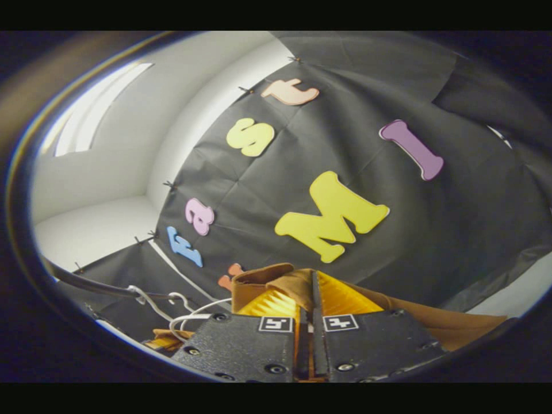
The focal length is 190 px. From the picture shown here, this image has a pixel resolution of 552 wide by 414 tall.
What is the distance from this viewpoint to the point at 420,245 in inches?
23.46

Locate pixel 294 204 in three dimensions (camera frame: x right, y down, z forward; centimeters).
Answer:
(8.0, -1.1, 80.8)

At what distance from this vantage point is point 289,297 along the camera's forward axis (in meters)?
0.10

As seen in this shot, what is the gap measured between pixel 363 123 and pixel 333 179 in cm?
28.5

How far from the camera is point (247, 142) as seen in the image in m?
0.86

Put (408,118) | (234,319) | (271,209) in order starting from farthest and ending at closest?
(271,209)
(408,118)
(234,319)

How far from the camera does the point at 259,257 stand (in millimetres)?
981

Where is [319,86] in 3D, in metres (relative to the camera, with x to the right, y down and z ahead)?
(0.167, -0.612, 0.664)

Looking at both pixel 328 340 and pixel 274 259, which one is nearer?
pixel 328 340

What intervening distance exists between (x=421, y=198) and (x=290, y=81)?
823mm

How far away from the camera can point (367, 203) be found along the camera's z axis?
0.66m

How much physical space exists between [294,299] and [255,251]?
92.1 cm

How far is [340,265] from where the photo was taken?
768 millimetres

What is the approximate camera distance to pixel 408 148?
0.56 m

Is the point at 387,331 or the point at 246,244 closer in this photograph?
the point at 387,331

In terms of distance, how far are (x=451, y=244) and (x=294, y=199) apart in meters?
0.74

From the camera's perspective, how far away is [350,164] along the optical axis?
0.67m

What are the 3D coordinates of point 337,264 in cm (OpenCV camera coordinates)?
(27.3, 28.8, 77.2)

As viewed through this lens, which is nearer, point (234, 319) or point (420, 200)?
point (234, 319)

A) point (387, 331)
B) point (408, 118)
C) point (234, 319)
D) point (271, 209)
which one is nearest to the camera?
point (387, 331)

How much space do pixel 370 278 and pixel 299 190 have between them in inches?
21.63

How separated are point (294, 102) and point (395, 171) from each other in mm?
545

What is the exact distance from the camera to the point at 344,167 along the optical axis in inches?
26.66
